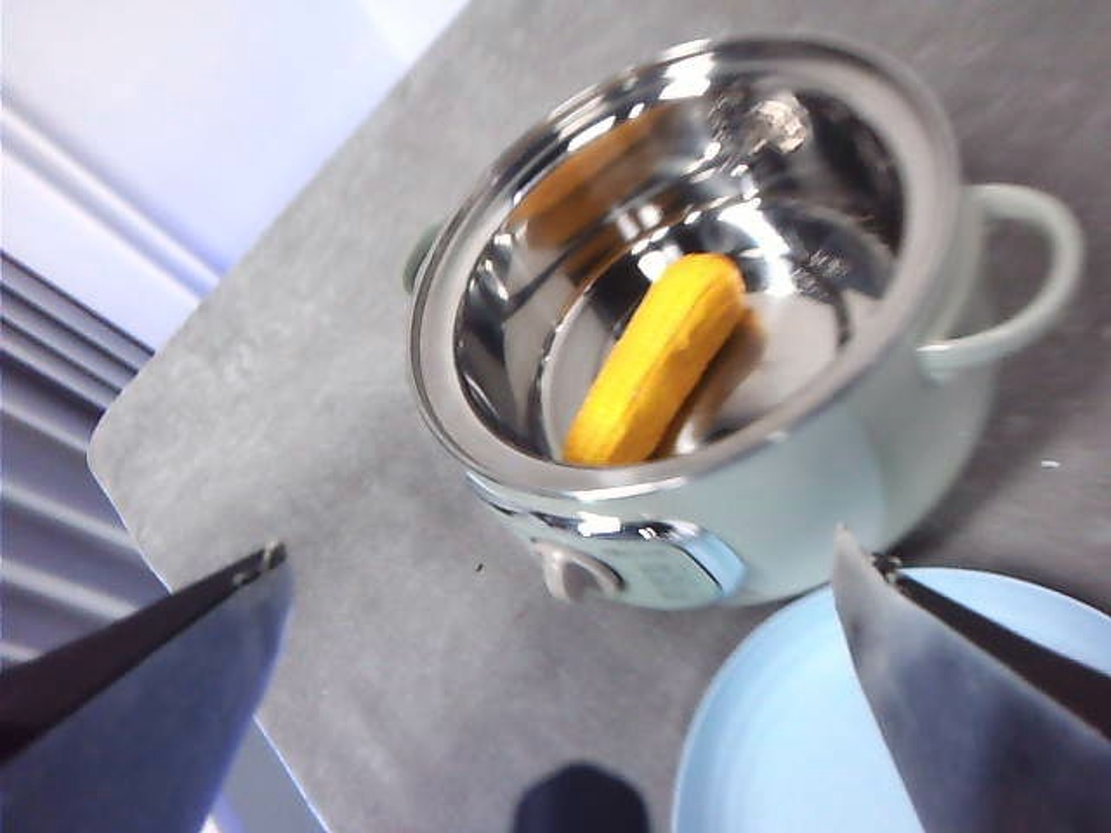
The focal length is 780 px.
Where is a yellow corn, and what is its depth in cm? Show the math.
Location: (662, 354)
Edge pixels: (616, 340), (695, 391)
Span in pixels = √((695 − 616)² + (391 − 340)²) = 94 px
Real span ≈ 4.5 cm
Depth = focal length × real span ÷ span in pixels = 780 × 4.5 ÷ 94 = 37.3 cm
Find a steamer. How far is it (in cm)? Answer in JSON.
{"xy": [816, 502], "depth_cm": 28.1}
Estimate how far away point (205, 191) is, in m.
1.241
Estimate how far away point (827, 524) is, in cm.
29.3
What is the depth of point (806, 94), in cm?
34.7
